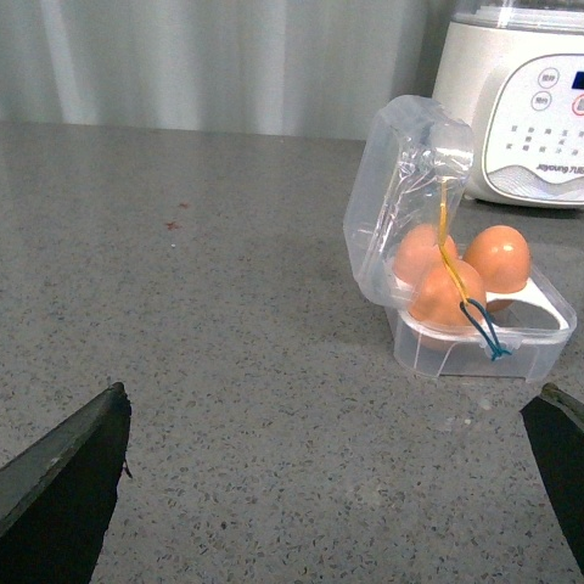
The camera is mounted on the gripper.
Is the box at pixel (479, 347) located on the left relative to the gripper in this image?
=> no
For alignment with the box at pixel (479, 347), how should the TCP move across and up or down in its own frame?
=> right by 9.5 centimetres and down by 8.1 centimetres
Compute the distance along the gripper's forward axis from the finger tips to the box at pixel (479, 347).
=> around 13.2 centimetres
